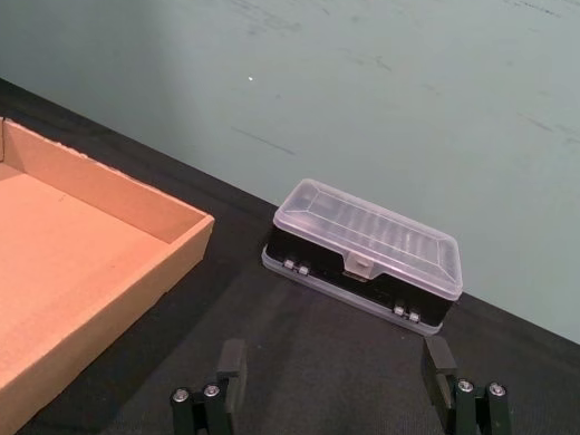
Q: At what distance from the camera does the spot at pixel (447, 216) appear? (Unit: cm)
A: 66.2 cm
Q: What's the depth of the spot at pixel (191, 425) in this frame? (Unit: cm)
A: 12.9 cm
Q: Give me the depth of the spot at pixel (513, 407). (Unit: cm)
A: 31.2 cm
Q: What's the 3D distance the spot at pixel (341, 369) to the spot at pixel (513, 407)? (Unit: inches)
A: 5.2 in
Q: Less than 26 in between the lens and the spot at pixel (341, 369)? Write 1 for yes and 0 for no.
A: 1
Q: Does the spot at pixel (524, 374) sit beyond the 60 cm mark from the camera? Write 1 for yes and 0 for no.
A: 0
